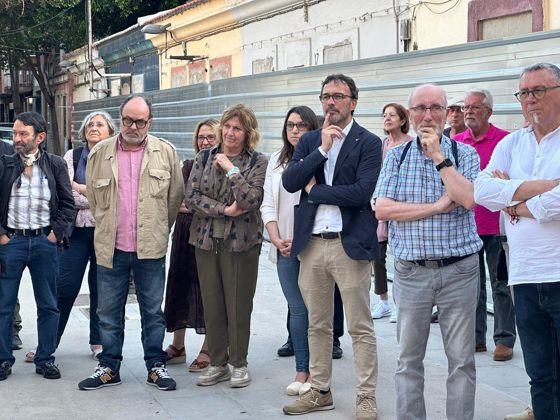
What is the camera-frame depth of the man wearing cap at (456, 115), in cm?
660.9
